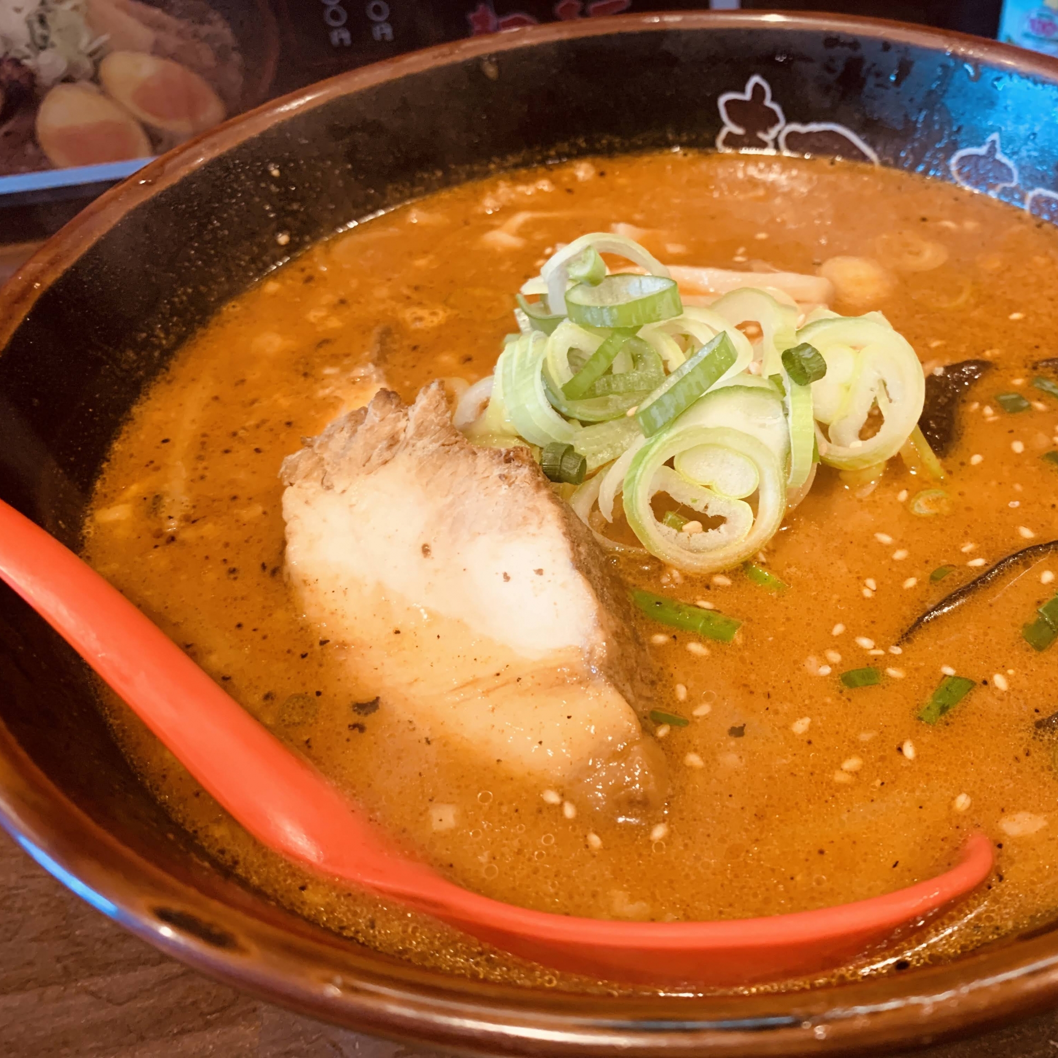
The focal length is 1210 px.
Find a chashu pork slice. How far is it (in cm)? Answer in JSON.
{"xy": [471, 598], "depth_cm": 16.4}
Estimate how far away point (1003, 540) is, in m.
0.184
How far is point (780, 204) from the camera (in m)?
0.254
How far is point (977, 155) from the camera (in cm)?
24.9
